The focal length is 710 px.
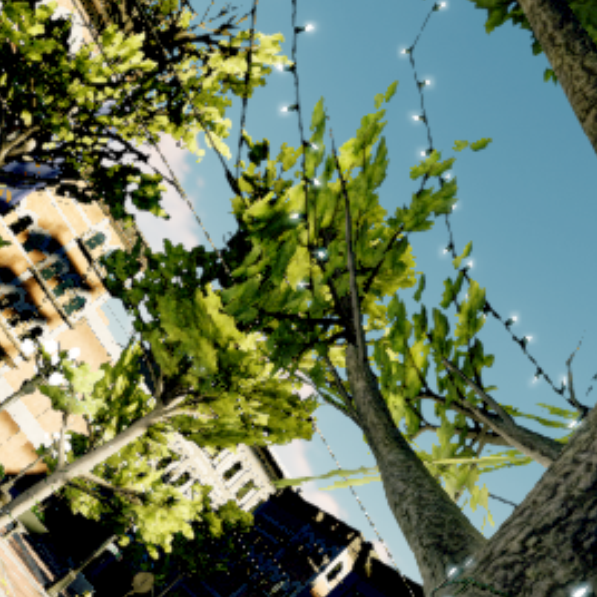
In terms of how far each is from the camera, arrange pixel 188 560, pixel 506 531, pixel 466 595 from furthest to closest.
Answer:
pixel 188 560
pixel 506 531
pixel 466 595

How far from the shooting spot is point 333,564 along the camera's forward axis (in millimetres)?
34092

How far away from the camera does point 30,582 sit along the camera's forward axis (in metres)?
16.9

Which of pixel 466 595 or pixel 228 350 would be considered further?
pixel 228 350

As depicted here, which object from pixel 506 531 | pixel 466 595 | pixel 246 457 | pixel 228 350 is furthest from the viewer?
pixel 246 457

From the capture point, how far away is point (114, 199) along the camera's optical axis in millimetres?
12958

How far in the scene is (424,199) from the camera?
2.74m

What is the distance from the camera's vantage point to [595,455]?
1320 millimetres

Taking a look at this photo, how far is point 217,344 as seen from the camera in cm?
1267

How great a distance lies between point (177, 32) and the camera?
12.5 meters

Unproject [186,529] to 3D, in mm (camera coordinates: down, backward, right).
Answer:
(4574, -13713, -2258)

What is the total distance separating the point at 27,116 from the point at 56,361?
4.84 meters

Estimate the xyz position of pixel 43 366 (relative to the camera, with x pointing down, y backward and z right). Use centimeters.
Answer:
(132, -1320, -494)

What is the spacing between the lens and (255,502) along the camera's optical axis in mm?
43874

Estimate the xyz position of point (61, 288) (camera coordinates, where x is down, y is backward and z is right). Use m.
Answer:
(-0.45, -32.88, -11.37)

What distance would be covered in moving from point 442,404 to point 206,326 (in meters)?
9.88

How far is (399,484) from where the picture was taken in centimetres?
163

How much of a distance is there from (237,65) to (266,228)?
36.9 feet

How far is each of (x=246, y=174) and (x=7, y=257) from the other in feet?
68.0

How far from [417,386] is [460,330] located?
397mm

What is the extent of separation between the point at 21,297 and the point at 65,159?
19.0 meters

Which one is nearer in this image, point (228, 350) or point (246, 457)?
point (228, 350)
